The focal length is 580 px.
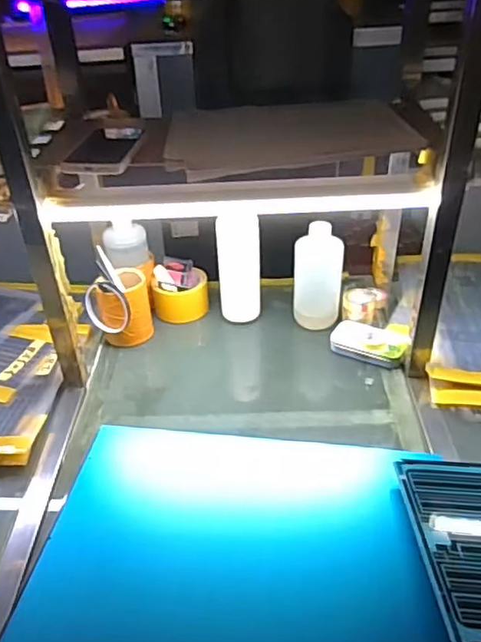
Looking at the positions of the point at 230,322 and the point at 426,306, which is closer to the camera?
the point at 426,306

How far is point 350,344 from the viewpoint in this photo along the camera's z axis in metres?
0.877

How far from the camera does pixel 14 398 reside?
80.2cm

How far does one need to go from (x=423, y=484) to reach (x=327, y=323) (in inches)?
13.17

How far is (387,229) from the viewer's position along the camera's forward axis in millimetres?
1017

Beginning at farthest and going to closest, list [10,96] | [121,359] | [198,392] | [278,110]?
[278,110], [198,392], [121,359], [10,96]

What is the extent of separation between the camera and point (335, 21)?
2179mm

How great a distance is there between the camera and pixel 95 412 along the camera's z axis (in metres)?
0.795

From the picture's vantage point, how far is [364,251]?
3.515 ft

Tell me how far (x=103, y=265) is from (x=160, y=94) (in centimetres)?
85.8

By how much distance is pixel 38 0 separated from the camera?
80.7cm

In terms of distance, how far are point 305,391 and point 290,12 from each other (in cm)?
214.0

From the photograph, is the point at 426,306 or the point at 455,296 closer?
the point at 426,306

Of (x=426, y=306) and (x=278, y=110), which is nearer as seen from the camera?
(x=426, y=306)

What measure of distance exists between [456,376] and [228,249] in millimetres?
386

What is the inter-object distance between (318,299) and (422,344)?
18.3cm

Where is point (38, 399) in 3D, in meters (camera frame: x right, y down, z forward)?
(-0.289, 0.116, 0.799)

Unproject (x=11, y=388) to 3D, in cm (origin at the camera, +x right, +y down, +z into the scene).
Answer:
(-33.7, 10.2, 82.2)

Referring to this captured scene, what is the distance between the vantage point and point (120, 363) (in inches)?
35.63

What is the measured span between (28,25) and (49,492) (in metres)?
0.648

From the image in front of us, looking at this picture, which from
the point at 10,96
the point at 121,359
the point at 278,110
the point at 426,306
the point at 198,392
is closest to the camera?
the point at 10,96

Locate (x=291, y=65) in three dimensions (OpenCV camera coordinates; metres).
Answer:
(0.217, -1.103, 2.663)

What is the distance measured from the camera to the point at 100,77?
2070 millimetres
